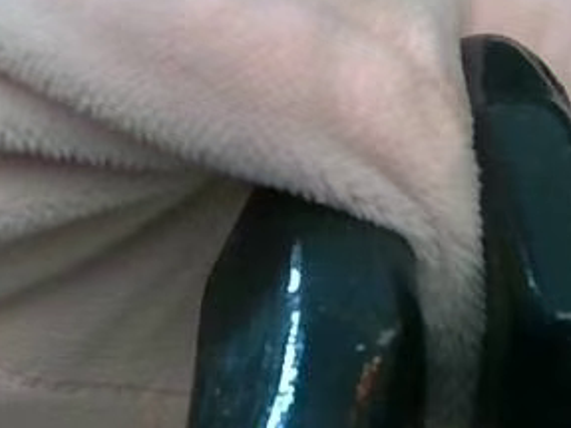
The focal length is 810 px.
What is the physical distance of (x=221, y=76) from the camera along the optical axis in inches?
2.49

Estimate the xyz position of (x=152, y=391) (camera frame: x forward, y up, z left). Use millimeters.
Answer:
(85, -18, 14)

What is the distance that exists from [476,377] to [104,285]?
0.04m

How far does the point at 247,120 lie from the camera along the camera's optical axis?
6.2 cm

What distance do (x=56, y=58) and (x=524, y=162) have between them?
0.04 metres

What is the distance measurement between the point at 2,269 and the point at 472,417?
0.147 ft

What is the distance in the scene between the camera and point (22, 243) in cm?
7.5

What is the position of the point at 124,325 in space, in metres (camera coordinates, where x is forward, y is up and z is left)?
(0.082, -0.011, 0.016)

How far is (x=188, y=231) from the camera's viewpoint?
2.95 inches

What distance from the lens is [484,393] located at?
6.3 centimetres

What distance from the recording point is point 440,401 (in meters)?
0.06

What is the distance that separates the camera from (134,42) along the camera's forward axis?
66 millimetres

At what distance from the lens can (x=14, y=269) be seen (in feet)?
0.26

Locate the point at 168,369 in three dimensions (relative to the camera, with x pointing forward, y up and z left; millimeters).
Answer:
(84, -15, 12)

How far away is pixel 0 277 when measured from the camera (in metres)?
0.08
